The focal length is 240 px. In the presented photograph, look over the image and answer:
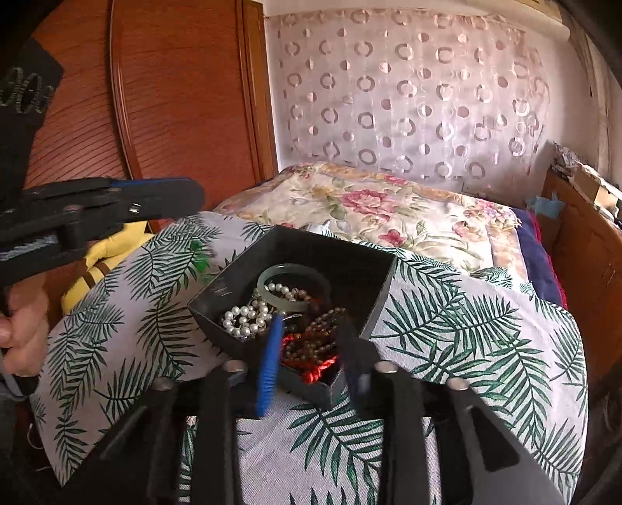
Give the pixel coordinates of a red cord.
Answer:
(317,371)

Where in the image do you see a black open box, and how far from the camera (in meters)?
[351, 268], 0.220 meters

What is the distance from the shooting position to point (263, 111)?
1.804 m

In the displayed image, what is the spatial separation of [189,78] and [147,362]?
1.080 metres

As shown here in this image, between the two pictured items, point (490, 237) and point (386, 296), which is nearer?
point (386, 296)

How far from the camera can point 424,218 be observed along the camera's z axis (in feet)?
2.981

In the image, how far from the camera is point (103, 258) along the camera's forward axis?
1.562ft

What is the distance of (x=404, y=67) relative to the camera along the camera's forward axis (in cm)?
124.3

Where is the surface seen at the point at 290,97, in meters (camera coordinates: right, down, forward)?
(-0.169, -1.486, 1.793)

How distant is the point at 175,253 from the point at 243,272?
0.182 metres

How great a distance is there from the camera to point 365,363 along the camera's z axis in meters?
0.081

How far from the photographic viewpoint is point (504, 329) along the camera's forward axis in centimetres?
17.8

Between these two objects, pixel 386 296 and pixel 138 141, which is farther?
pixel 138 141

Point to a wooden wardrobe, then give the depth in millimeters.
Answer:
(175, 97), 687 millimeters

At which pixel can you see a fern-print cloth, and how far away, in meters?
(466, 334), 0.185 meters

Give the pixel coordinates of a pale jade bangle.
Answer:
(268,274)

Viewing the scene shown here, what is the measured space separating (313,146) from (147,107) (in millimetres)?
1631

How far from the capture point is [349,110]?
166.6 cm

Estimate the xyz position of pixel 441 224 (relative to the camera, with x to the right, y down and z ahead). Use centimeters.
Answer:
(53.4, -15.4, 86.4)

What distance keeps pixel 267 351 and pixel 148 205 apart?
84 millimetres

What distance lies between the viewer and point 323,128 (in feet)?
6.152

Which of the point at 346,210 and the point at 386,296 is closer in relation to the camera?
the point at 386,296
